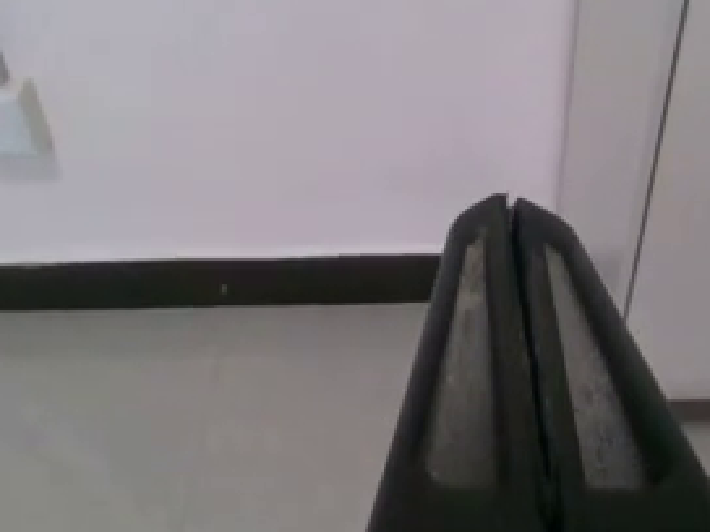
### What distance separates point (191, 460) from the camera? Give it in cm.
86.7 cm

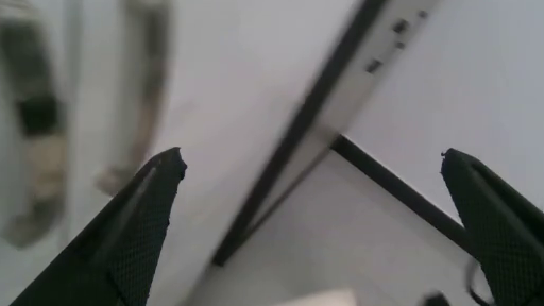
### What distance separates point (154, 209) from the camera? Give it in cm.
10.5 cm

